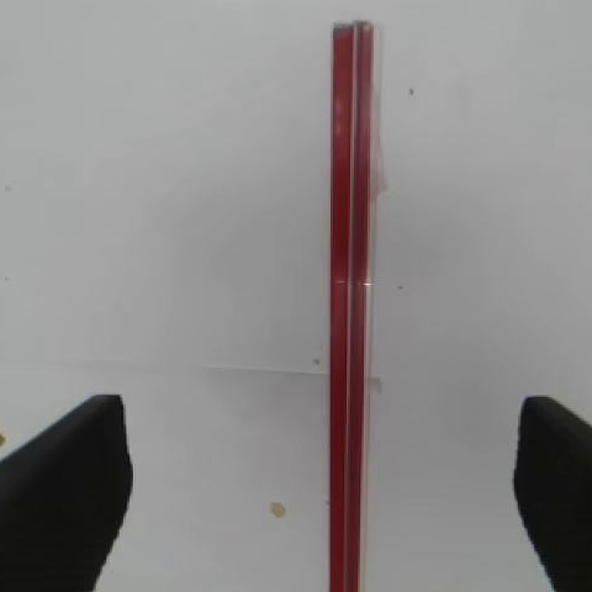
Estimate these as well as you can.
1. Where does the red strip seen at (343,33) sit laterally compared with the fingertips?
0.2 in to the right.
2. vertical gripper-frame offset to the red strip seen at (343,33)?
3.0 in up.
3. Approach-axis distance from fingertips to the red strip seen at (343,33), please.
2.7 in.
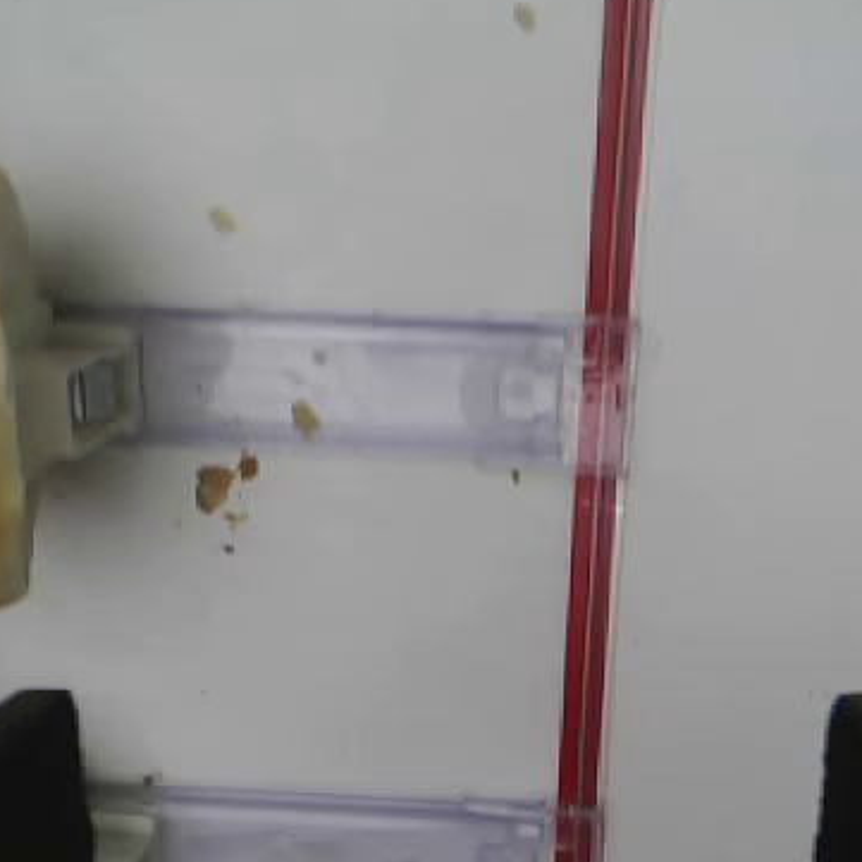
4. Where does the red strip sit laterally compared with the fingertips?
1.6 in to the right.
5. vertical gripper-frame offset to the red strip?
2.7 in up.
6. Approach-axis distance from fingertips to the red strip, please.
6.9 in.
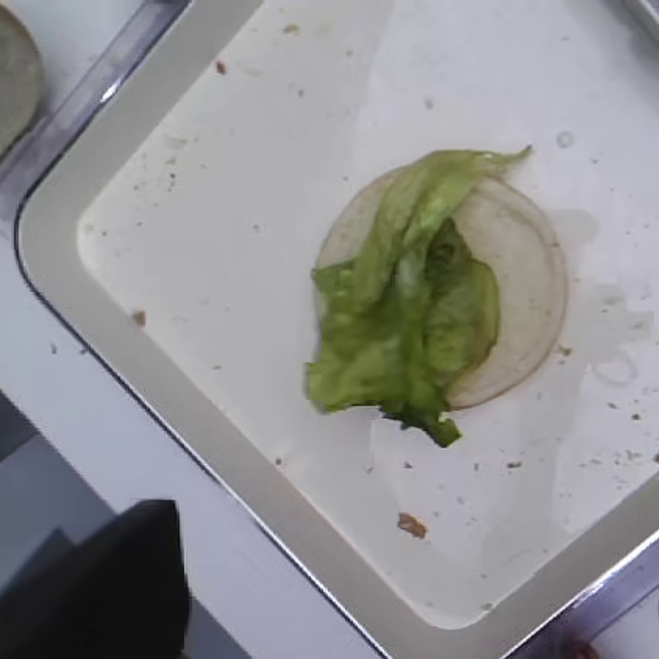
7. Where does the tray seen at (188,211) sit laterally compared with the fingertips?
3.7 in to the left.
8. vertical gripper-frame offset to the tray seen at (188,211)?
0.5 in up.
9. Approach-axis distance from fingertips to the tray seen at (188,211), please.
8.1 in.
